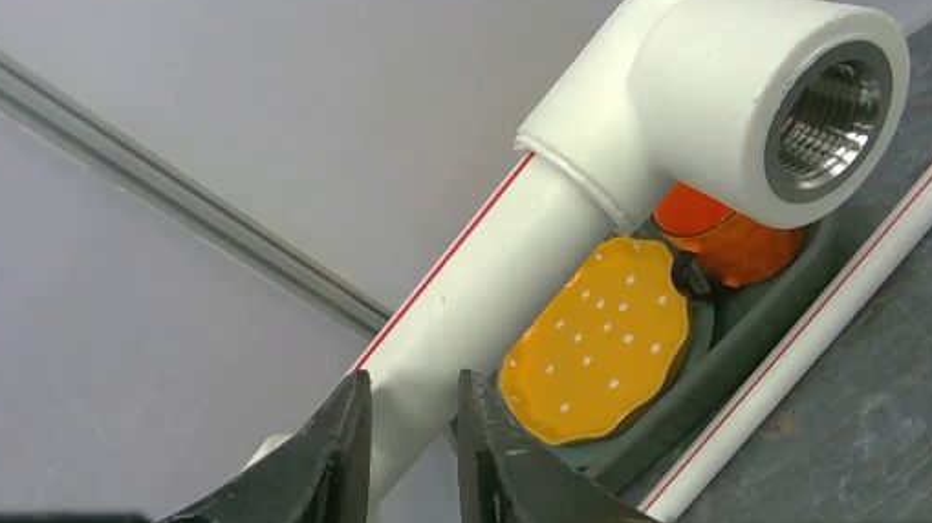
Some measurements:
tool tip to the white pipe at (438, 311) along axis = 11 millimetres
left/right shift for the white pipe at (438, 311) = right: 5 millimetres
